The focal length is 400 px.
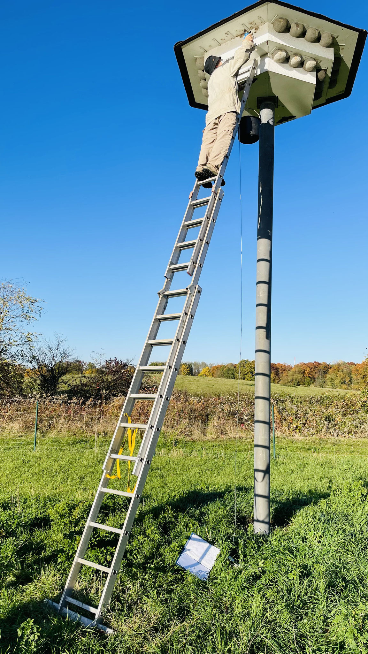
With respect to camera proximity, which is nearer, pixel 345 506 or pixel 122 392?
pixel 345 506

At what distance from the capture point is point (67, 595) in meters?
3.28

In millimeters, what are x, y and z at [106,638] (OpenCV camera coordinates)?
(-553, 2235, 2852)

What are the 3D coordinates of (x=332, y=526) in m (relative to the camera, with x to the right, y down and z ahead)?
(1.59, 2.14, 4.26)

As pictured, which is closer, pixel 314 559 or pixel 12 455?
pixel 314 559

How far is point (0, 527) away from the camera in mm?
4551

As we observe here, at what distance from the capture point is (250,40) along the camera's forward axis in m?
4.84

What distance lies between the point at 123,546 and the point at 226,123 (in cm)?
439

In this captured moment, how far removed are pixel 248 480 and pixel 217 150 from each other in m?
5.50

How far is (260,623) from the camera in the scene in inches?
115

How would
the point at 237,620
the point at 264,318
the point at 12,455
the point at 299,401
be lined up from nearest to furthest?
the point at 237,620 → the point at 264,318 → the point at 12,455 → the point at 299,401

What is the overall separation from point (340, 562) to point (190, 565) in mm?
1359

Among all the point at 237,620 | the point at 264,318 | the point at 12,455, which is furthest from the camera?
the point at 12,455

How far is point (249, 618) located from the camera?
2969 millimetres

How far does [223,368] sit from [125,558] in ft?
95.2

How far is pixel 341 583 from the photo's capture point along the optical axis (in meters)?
3.30

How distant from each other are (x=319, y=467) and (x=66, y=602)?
6.87 metres

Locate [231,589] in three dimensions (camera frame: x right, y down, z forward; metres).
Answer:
(0.39, 2.17, 3.28)

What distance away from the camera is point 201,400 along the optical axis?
16250 millimetres

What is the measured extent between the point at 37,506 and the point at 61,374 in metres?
15.6

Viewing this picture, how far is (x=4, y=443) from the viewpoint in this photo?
11.8 metres

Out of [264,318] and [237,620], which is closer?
[237,620]

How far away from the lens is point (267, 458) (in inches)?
185
